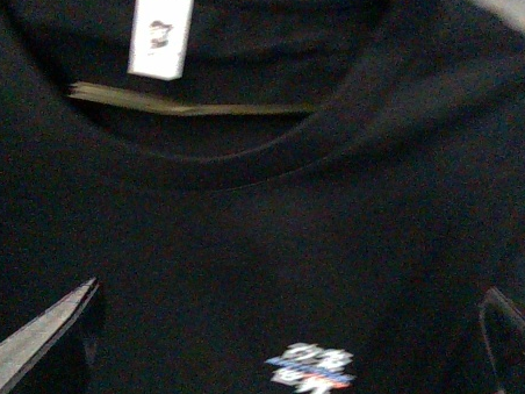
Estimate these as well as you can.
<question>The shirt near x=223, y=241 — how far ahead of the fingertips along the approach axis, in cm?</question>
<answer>11.0 cm in the pointing direction.</answer>
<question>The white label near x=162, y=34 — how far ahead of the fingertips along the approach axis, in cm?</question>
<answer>12.1 cm in the pointing direction.</answer>
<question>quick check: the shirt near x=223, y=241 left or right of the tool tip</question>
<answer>Left.</answer>
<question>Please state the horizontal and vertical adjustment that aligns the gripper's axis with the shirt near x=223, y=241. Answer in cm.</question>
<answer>Aligning the claw with the shirt near x=223, y=241 in the tool frame takes 2.0 cm to the left and 5.5 cm down.</answer>
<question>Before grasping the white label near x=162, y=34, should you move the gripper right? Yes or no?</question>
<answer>no</answer>
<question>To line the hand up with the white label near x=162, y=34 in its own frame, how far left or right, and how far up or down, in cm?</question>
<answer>You'd move 4.3 cm to the left and 3.8 cm up.</answer>
